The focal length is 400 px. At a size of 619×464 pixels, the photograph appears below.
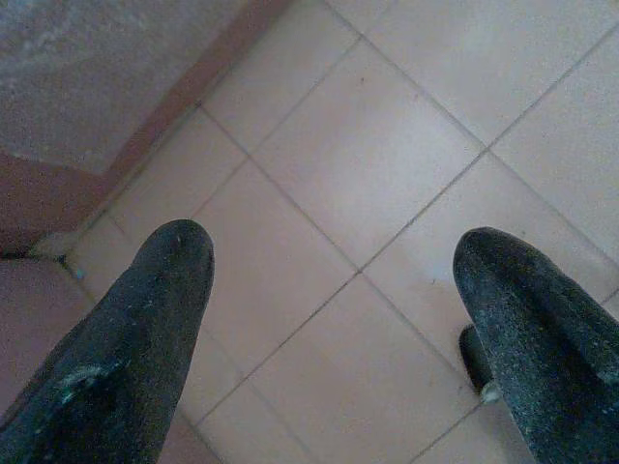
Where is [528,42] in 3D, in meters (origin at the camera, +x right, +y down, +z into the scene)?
(0.358, -0.309, 0.633)

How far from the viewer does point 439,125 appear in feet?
2.171

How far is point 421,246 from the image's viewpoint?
0.665 meters

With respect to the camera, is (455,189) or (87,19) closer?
(87,19)

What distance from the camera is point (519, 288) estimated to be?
0.074m

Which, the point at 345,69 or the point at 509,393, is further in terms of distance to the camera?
the point at 345,69

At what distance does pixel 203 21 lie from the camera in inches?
22.60

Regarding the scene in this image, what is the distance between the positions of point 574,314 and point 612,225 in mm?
686

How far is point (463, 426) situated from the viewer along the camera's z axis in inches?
25.08

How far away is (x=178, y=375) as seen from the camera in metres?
0.079

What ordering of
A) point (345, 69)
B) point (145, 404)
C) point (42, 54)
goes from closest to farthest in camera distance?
point (145, 404) → point (42, 54) → point (345, 69)

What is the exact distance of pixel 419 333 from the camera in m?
0.662

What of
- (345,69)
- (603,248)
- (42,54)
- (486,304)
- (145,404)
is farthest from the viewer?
(345,69)

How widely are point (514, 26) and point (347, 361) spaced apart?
0.633 m

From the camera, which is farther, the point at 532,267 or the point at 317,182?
the point at 317,182

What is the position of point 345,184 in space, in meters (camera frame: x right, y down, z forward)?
(0.062, -0.082, 0.699)

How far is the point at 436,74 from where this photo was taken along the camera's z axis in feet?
2.182

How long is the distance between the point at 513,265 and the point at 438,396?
0.655 m

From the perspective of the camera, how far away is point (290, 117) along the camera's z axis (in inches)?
28.41

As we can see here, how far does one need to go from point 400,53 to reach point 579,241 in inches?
16.91

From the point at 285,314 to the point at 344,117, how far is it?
37.5 centimetres

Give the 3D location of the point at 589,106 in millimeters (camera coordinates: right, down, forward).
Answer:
(443, -196, 612)

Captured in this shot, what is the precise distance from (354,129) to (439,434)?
54.8 centimetres
